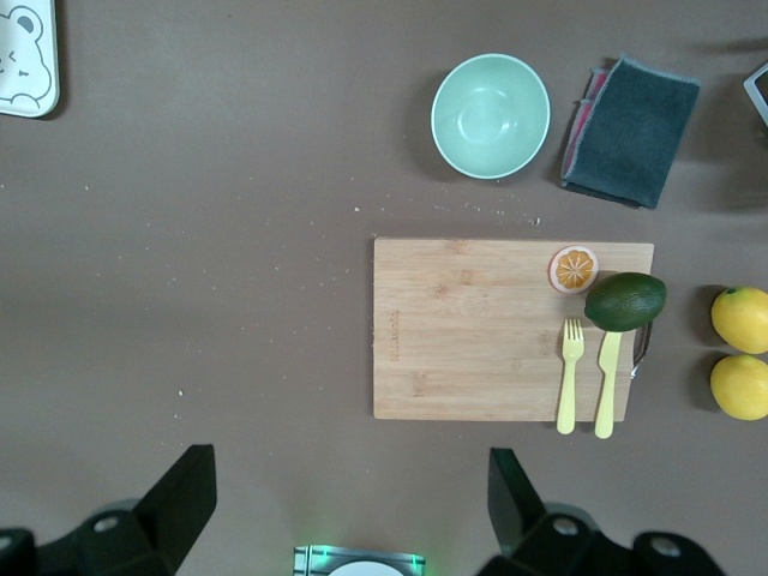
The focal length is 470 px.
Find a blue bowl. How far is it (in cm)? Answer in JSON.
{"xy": [492, 102], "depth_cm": 49.7}
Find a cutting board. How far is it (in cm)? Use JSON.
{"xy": [471, 312], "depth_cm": 56.5}
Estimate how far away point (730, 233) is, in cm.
54.7
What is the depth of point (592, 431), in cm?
62.2
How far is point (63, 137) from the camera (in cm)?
53.2
